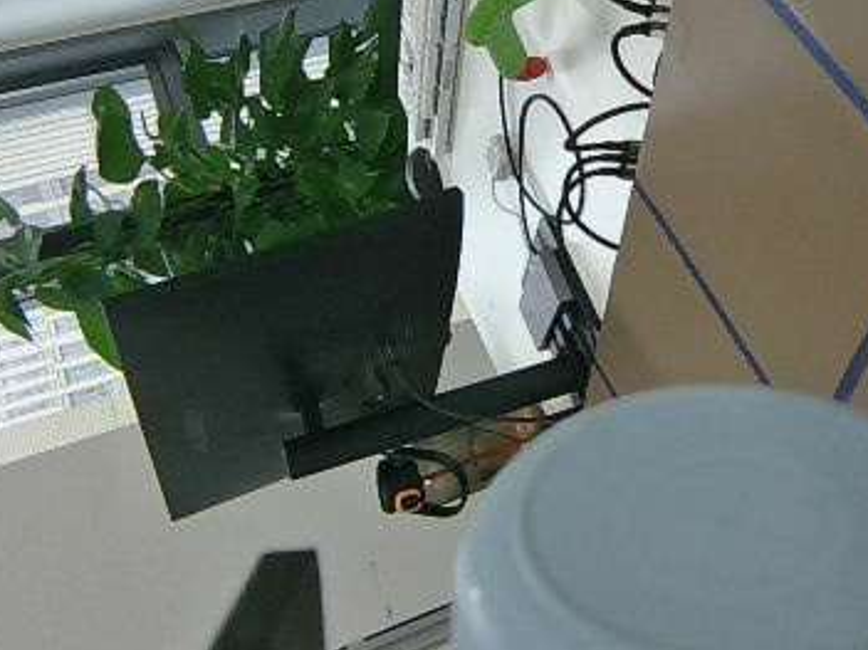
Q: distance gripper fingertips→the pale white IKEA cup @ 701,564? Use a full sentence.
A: The separation between the fingertips and the pale white IKEA cup @ 701,564 measures 44 mm.
